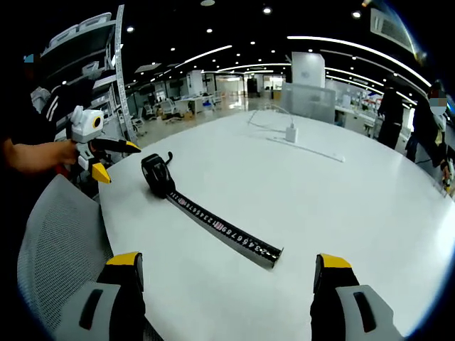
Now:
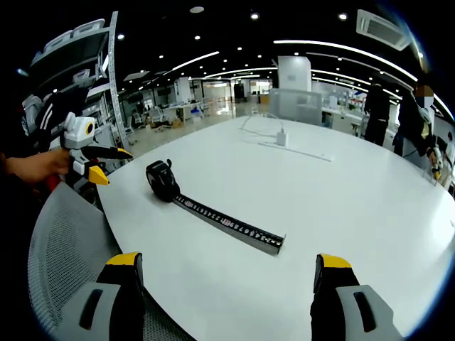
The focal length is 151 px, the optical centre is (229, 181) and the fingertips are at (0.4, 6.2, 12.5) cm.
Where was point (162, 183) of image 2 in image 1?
[155, 178]
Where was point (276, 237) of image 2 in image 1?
[272, 248]
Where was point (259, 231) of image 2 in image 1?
[254, 240]
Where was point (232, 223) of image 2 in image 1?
[225, 227]
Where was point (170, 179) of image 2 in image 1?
[164, 174]
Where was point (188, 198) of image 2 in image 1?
[182, 195]
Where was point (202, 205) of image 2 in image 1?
[196, 204]
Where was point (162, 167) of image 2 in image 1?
[156, 161]
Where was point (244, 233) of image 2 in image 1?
[236, 240]
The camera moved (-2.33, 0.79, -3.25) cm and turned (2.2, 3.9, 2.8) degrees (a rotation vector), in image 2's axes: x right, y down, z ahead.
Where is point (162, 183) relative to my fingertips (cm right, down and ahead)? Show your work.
Match in image 1: (155, 178)
Lens distortion: small
Corrected for the turn = (155, 178) rotated by (-2.2, -3.9, -2.8) degrees = (142, 188)
Parallax in x = 142 - 162 = -20 px
Pixels from centre = 142 - 229 = -87 px
Depth = (focal length * move right - pixels from centre * move ahead) / parallax = (151 * (-2.33) - (-87) * (-3.25)) / (-20) = (-351.83 - 282.75) / (-20) = -634.58 / (-20) = 31.7 cm
Right of the camera ~ -15.0 cm
Down from the camera ~ 0.5 cm
From the fingertips = (right, down, depth) - fingertips = (-15.0, 0.5, 31.7) - (0.4, 6.2, 12.5) = (-15.4, -5.7, 19.2) cm
Between the fingers? no
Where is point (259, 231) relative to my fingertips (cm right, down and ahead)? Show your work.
Match in image 1: (254, 240)
Lens distortion: small
Corrected for the turn = (254, 240) rotated by (-2.2, -3.9, -2.8) degrees = (247, 245)
Parallax in y = 245 - 231 = 14 px
Pixels from centre = 245 - 181 = 64 px
Depth = (focal length * move down - pixels from centre * move ahead) / parallax = (151 * 0.79 - 64 * (-3.25)) / 14 = (119.29 - (-208)) / 14 = 327.29 / 14 = 23.4 cm
Right of the camera ~ 5.0 cm
Down from the camera ~ 8.3 cm
From the fingertips = (right, down, depth) - fingertips = (5.0, 8.3, 23.4) - (0.4, 6.2, 12.5) = (4.6, 2.1, 10.9) cm
Between the fingers? no
